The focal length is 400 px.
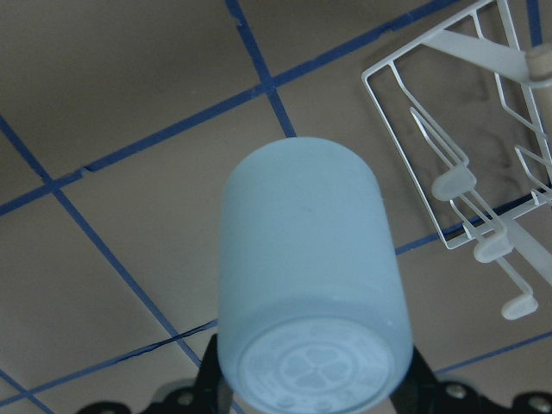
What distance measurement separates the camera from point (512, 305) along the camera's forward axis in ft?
0.998

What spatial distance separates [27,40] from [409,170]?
1.225 ft

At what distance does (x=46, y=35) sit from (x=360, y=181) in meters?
0.326

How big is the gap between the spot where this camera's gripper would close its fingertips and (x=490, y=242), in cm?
17.8

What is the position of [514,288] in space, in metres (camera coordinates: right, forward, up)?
(0.300, 0.507, -0.103)

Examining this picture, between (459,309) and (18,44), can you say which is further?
(459,309)

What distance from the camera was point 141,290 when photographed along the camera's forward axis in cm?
47.5

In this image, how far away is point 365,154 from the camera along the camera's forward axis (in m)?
0.407

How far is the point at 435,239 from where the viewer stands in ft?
1.518

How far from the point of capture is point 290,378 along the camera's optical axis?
0.121m

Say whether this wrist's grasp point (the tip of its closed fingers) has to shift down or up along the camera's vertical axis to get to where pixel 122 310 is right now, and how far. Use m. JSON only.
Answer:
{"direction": "down", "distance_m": 0.069}

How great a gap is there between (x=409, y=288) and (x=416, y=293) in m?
0.014

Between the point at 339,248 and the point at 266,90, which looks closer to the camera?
the point at 339,248

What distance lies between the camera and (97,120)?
376mm

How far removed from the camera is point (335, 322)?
0.109 metres

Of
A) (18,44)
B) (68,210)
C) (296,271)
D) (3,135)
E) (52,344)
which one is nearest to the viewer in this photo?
(296,271)

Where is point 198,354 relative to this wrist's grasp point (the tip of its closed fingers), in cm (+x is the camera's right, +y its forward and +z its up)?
(-11.6, 37.2, -13.9)

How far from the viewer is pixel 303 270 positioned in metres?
0.115

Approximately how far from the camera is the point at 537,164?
421mm

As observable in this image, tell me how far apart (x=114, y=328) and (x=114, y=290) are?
6.2 cm

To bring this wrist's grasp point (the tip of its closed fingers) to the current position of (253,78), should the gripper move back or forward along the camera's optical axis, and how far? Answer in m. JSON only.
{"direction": "forward", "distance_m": 0.206}

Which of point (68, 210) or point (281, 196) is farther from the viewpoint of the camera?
point (68, 210)

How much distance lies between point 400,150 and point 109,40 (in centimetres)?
28.7

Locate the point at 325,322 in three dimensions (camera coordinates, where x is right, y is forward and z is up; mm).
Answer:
(13, 109, -31)

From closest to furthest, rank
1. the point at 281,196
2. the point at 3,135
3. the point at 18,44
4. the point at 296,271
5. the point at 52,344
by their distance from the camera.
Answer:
the point at 296,271 < the point at 281,196 < the point at 18,44 < the point at 3,135 < the point at 52,344

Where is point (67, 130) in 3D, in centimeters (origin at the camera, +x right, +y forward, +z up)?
(-19.9, 37.9, 7.2)

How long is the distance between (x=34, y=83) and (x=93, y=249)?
0.181 m
